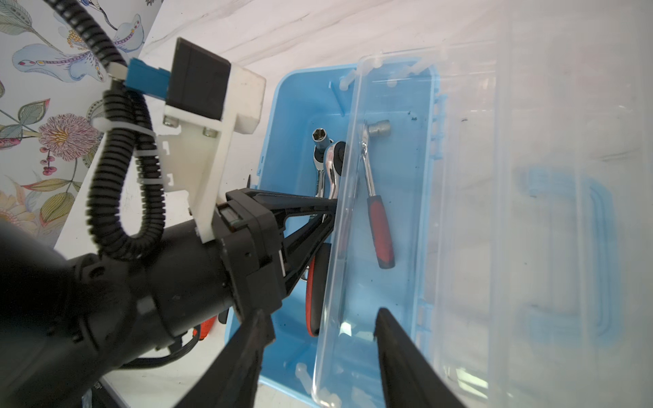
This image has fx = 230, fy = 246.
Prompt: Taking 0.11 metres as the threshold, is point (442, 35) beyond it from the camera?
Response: yes

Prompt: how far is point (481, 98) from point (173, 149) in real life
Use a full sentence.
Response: A string stretched from point (173, 149) to point (481, 98) would measure 0.279 metres.

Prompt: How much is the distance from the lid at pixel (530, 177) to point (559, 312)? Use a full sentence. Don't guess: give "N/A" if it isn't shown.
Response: The Euclidean distance from the lid at pixel (530, 177) to point (559, 312) measures 0.105 metres.

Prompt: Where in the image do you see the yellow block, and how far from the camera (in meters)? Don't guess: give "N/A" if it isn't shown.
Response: N/A

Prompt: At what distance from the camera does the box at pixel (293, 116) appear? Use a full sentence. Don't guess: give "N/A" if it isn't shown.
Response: The distance between the lens and the box at pixel (293, 116) is 0.269 metres.

